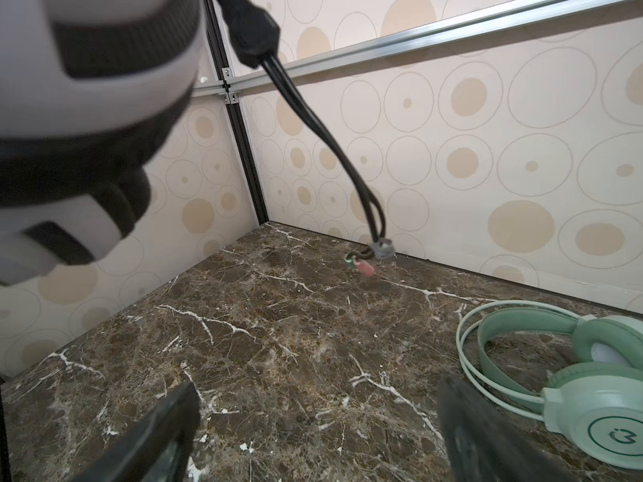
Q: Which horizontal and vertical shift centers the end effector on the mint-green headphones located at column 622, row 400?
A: 292 millimeters to the right; 160 millimeters down
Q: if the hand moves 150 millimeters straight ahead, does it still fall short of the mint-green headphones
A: No
